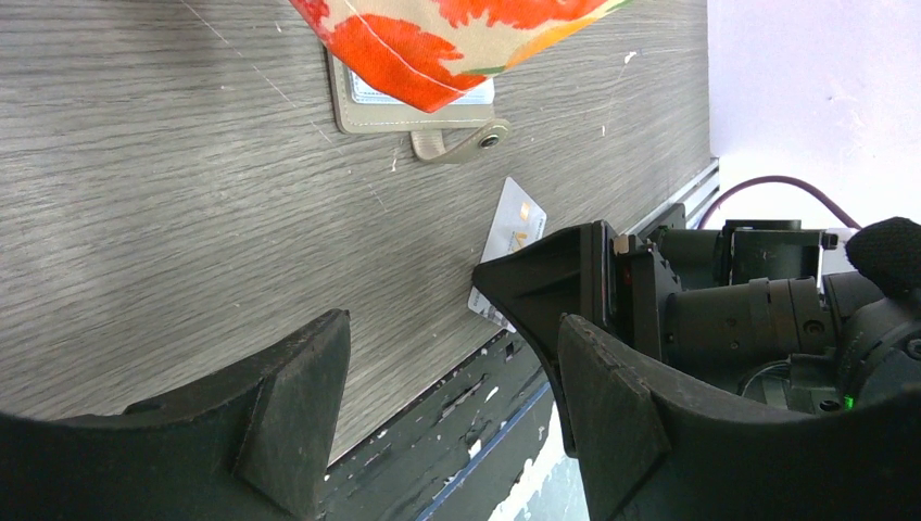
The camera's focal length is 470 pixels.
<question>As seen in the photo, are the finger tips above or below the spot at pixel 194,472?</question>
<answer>above</answer>
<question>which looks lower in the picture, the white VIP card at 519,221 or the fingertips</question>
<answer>the fingertips</answer>
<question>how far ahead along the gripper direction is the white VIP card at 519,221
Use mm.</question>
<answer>131</answer>
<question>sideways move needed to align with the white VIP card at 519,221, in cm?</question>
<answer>right by 4.0</answer>
